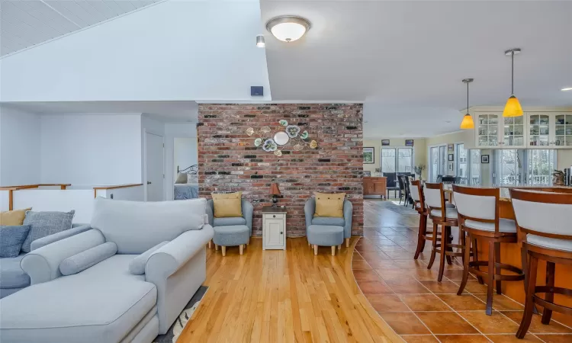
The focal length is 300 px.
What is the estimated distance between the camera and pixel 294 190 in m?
5.36

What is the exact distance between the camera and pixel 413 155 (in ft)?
41.0

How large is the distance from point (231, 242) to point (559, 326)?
3534 millimetres

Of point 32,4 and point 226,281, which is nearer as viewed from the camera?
point 226,281

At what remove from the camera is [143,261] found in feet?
7.40

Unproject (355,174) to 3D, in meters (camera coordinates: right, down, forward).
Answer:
(1.23, 0.06, 5.36)

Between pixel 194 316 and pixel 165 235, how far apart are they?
78 cm

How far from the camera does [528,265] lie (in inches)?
87.6

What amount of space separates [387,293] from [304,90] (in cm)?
294

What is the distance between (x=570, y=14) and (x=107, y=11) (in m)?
5.49

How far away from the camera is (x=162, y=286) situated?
7.18 feet

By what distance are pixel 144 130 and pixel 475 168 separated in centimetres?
886

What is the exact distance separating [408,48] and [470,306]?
247 centimetres

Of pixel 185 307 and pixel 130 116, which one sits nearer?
pixel 185 307

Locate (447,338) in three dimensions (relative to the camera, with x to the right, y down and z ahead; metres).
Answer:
(1.19, 1.24, 2.22)

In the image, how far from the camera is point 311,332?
2.31 m

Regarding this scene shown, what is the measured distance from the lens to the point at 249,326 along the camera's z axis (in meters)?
2.40

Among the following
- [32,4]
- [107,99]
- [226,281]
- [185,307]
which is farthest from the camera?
[107,99]

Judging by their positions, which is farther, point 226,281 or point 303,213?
point 303,213

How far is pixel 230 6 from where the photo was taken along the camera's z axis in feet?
14.9

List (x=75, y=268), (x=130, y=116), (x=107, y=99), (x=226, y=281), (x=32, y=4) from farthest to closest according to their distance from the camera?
1. (x=130, y=116)
2. (x=107, y=99)
3. (x=32, y=4)
4. (x=226, y=281)
5. (x=75, y=268)

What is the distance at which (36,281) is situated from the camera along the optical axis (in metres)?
2.16

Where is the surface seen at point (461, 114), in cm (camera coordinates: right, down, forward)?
(392, -127, 675)
